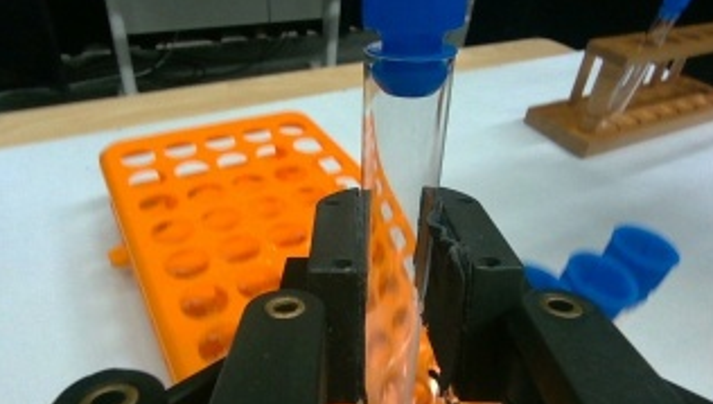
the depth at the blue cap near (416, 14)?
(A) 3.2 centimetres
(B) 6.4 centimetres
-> B
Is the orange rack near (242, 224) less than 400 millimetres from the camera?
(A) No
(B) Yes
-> B
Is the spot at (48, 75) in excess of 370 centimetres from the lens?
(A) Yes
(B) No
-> B
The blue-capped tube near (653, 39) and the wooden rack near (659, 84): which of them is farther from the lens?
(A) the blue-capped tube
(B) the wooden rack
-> B
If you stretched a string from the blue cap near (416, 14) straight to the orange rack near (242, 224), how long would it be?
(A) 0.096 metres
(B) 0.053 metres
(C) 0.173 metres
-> C
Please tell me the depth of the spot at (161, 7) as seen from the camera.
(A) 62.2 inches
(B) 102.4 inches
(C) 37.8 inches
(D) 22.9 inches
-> A
